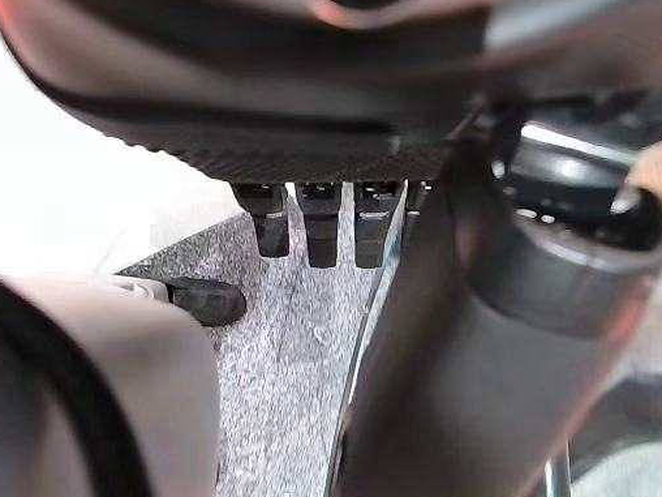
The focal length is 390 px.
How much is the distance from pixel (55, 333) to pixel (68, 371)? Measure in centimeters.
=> 0.7 cm
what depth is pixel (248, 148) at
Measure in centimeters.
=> 6.6 cm
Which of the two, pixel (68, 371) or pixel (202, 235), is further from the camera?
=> pixel (202, 235)
